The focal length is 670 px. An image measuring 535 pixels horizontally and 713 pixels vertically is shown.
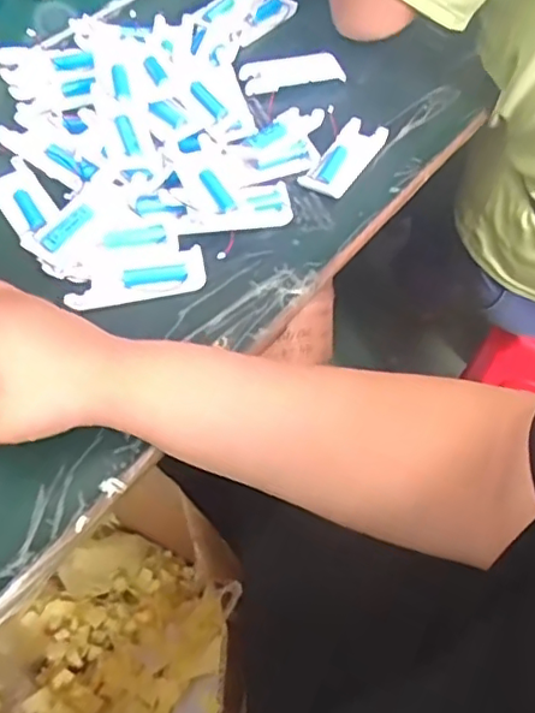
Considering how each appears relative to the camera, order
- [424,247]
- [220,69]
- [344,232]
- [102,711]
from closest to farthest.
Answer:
[344,232]
[220,69]
[102,711]
[424,247]

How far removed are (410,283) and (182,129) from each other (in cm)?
93.6

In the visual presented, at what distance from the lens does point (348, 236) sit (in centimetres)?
55.8

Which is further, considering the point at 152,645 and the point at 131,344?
the point at 152,645

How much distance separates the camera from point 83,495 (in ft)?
1.44

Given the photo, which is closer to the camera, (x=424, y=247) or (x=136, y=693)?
(x=136, y=693)

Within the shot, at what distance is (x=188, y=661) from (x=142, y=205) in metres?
0.52

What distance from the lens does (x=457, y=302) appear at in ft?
4.46

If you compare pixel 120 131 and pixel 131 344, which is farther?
pixel 120 131

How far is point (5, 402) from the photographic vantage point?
43.0 centimetres

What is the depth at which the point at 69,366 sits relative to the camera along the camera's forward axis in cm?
42.7

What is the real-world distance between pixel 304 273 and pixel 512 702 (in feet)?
1.09

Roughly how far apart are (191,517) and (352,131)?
0.39 metres

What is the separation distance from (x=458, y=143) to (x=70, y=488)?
0.46 meters

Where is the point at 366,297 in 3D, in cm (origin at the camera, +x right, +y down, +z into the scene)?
(22.2, -13.2, 147.7)

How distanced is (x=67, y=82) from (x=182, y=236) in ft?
0.81

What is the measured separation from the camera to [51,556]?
0.42 metres

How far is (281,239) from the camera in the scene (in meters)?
0.55

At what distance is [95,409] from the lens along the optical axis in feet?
1.42

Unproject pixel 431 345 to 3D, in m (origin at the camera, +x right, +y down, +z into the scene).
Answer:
(0.343, -0.023, 1.374)

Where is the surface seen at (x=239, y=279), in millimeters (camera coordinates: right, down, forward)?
(-20, -61, 529)

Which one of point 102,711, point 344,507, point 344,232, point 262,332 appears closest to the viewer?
point 344,507

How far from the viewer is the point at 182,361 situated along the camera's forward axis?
1.433ft
